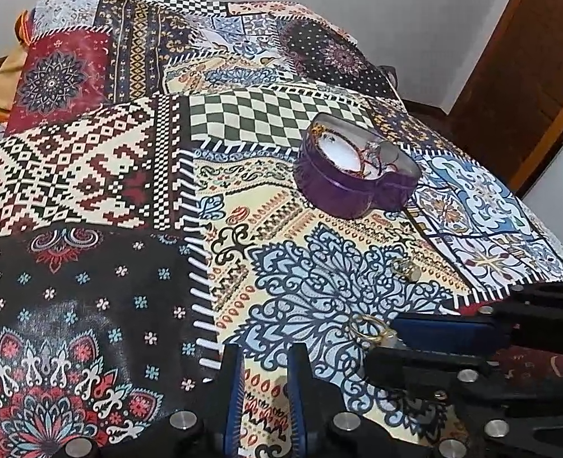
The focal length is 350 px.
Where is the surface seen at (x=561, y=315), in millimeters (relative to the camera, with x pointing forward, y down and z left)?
(109, 32, -122)

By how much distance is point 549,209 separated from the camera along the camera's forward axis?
98.3 centimetres

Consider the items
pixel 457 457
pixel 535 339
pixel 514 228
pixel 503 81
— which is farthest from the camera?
pixel 503 81

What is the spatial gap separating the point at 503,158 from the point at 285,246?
195.2 cm

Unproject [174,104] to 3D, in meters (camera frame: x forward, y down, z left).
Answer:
(0.284, -0.113, 0.093)

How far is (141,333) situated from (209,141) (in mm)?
164

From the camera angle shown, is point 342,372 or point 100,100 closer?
point 342,372

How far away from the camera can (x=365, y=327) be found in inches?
6.47

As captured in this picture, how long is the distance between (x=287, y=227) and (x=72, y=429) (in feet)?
0.519

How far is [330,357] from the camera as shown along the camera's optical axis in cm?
14.6

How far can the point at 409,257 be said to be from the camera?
0.712 ft

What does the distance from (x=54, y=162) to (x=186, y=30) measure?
429 mm

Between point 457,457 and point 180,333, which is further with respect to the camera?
point 180,333

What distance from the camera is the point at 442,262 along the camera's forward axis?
0.220 metres

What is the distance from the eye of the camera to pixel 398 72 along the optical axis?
5.891 ft

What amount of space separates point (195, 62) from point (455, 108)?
6.626 feet

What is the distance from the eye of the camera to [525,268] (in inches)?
9.16

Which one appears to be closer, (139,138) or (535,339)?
(535,339)

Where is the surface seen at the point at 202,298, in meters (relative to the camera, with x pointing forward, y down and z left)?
(0.171, 0.035, 0.040)

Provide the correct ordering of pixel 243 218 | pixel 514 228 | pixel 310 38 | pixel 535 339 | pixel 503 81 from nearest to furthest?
pixel 535 339 → pixel 243 218 → pixel 514 228 → pixel 310 38 → pixel 503 81

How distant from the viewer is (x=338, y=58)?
0.684 metres

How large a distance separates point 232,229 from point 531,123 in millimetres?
1929

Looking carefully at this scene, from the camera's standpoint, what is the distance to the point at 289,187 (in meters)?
0.244
